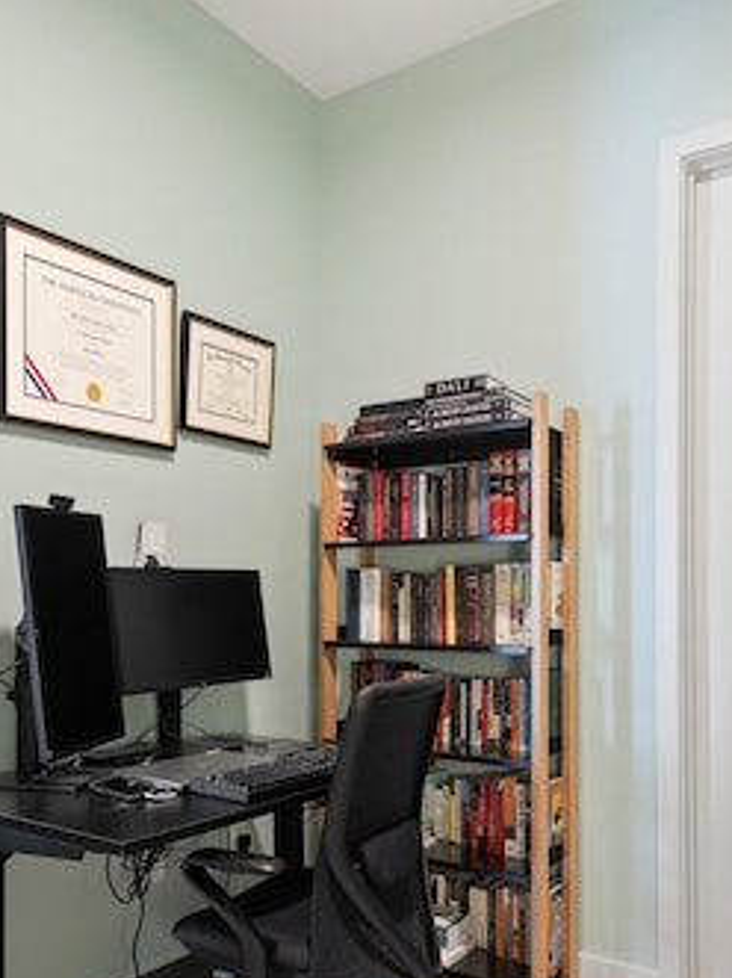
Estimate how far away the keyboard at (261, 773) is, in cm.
192.3
